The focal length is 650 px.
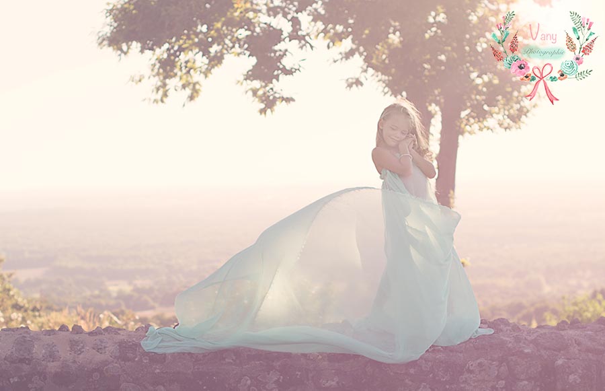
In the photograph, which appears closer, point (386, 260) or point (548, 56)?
point (386, 260)

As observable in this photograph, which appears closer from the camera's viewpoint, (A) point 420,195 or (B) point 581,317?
(A) point 420,195

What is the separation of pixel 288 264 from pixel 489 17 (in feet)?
29.5

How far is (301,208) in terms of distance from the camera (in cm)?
625

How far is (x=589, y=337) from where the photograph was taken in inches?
257

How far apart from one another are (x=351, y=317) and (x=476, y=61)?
791 cm

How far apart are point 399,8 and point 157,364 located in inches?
313

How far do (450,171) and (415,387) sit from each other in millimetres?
7660

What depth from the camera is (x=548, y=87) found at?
11414 mm

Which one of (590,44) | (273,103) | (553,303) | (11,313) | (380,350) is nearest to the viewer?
(380,350)

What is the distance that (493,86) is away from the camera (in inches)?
505

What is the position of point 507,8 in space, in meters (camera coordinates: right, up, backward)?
(4.19, 3.81, -13.36)

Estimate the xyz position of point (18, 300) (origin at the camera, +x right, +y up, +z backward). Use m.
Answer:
(-7.17, -2.65, -16.53)

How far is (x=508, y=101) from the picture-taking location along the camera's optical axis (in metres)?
13.1

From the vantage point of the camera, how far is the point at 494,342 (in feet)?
20.5

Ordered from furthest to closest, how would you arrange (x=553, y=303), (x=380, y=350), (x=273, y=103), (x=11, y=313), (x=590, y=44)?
(x=553, y=303), (x=11, y=313), (x=273, y=103), (x=590, y=44), (x=380, y=350)

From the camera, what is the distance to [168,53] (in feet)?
41.1

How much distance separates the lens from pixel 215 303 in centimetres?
621

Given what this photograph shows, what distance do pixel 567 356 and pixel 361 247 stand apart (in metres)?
2.19

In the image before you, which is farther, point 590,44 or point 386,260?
point 590,44

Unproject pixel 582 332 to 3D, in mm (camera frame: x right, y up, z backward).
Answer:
(2883, -1412, -6738)

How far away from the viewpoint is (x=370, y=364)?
19.3 ft

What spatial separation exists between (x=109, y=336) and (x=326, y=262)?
240cm
